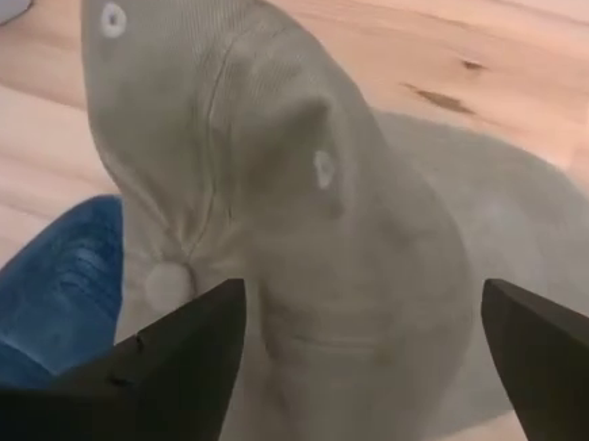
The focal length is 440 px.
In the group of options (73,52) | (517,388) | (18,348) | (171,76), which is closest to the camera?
(517,388)

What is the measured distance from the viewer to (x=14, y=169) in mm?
224

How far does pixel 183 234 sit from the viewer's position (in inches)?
5.14

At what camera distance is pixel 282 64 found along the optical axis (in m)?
0.100

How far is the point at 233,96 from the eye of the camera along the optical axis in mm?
104

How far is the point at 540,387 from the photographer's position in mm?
79

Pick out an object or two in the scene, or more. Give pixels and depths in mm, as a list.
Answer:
- tan cap (303, 221): 113 mm

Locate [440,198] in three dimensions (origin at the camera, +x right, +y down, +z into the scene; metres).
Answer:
(0.068, -0.010, 0.200)

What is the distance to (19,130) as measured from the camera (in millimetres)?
223

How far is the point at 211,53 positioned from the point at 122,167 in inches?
1.74

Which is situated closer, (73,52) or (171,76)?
(171,76)

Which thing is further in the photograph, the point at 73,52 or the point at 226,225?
the point at 73,52

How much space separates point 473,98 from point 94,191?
0.611 feet

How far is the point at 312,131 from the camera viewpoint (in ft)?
0.331

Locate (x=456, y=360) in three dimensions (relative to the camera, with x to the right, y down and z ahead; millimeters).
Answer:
(76, 65, 198)

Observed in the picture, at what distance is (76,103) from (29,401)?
0.691ft

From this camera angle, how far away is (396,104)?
202 millimetres

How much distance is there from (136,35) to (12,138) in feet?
0.496
